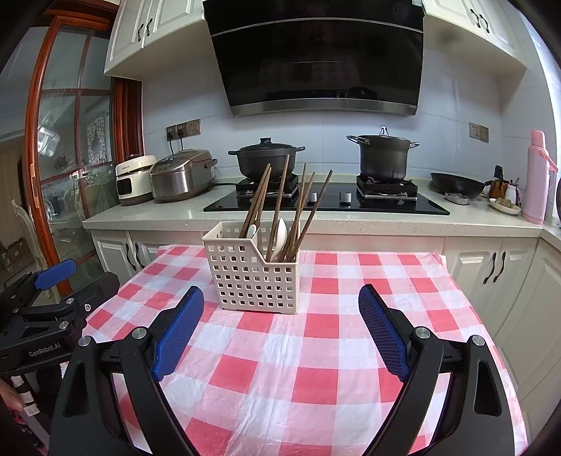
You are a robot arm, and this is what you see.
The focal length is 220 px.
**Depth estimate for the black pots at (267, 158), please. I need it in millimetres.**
731 millimetres.

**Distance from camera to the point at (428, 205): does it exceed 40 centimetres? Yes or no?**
Yes.

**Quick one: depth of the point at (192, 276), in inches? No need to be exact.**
19 inches.

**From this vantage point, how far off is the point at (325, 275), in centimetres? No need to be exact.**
47 centimetres.

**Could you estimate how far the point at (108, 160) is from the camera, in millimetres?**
1054 millimetres.

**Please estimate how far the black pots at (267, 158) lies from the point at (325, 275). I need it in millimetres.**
466 millimetres.

